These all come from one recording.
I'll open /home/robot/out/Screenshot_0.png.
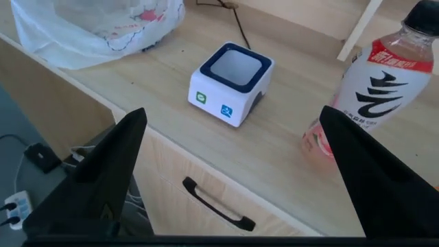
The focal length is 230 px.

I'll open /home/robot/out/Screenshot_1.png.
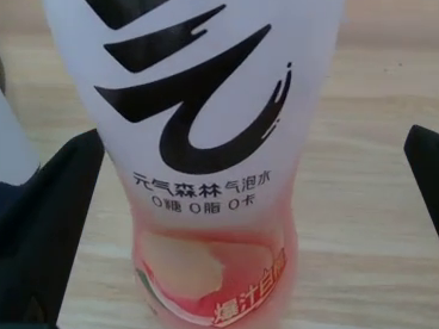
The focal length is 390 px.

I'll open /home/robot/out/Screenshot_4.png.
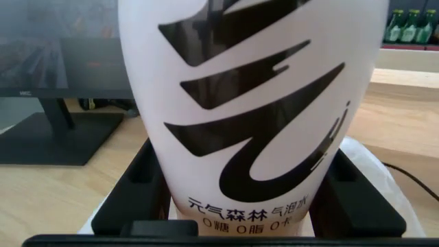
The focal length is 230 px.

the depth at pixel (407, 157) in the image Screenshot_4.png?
Approximately 36.4 cm.

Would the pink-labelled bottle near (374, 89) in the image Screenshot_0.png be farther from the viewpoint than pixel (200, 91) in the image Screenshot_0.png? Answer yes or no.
No

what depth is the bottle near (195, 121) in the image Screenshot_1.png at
It's roughly 7.7 cm from the lens.

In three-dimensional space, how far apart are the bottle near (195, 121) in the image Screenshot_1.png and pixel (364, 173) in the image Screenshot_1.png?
approx 18.2 cm

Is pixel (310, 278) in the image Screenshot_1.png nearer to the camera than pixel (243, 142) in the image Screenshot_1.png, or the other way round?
It looks like pixel (243, 142) in the image Screenshot_1.png is nearer.

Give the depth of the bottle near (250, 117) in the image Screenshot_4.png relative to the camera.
5.4 cm from the camera.

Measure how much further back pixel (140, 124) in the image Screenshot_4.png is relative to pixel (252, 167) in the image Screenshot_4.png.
43.3 cm more distance.

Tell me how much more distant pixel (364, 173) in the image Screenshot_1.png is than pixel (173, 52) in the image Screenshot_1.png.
16.7 cm.

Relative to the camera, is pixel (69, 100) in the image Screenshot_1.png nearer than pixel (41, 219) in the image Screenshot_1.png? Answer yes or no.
No

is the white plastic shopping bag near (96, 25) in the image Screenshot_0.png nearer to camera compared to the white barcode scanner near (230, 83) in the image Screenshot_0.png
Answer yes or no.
No

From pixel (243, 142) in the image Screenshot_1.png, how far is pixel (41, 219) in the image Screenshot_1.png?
Around 4.7 cm.

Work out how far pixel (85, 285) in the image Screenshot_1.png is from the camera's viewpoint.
I'd say 19.0 cm.

